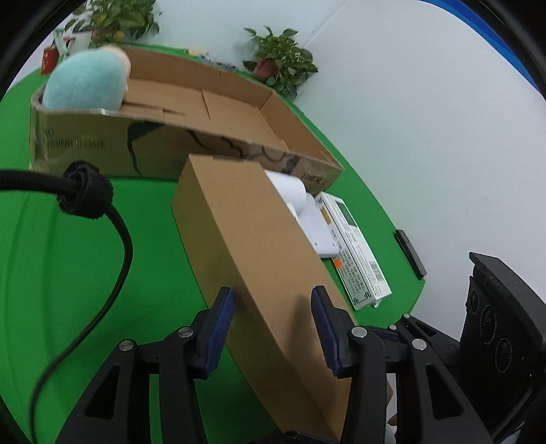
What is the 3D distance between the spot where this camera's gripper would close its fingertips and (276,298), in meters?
0.007

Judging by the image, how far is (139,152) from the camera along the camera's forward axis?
165 mm

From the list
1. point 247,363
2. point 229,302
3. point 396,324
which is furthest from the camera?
point 396,324

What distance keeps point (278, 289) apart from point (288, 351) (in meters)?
0.040

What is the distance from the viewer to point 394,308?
31.8cm

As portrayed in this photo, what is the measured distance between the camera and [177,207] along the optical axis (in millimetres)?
180

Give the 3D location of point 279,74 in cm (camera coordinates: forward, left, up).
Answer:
(84.8, -3.5, 83.2)

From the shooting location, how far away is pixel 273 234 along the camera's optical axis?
0.519 feet

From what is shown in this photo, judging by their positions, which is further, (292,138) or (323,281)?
(292,138)

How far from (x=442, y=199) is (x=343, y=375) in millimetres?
697

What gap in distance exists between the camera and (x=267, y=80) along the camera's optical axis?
3.006ft

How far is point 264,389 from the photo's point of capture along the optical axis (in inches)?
4.69

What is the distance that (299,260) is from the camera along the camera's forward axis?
155mm

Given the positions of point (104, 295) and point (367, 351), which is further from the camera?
point (104, 295)

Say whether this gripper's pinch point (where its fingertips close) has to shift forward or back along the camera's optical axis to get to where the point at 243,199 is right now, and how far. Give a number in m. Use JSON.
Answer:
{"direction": "forward", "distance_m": 0.033}

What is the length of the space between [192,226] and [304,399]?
14.8 cm

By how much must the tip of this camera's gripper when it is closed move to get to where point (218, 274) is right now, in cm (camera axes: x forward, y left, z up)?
(1.0, 3.7, 0.9)

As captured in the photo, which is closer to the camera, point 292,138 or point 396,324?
point 396,324

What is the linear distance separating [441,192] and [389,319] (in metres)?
0.493

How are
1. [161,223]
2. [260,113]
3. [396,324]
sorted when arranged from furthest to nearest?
1. [260,113]
2. [161,223]
3. [396,324]

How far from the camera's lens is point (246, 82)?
426 millimetres

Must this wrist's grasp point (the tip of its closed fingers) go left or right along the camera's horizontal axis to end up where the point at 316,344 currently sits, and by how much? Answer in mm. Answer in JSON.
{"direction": "right", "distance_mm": 27}

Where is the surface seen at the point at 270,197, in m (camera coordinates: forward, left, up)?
(0.184, 0.002, 0.035)

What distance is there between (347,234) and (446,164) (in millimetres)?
555

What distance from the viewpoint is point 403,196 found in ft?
2.009

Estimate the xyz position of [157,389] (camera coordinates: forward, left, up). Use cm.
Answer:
(9.7, 7.8, -10.2)

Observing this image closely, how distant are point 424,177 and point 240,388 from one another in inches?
29.27
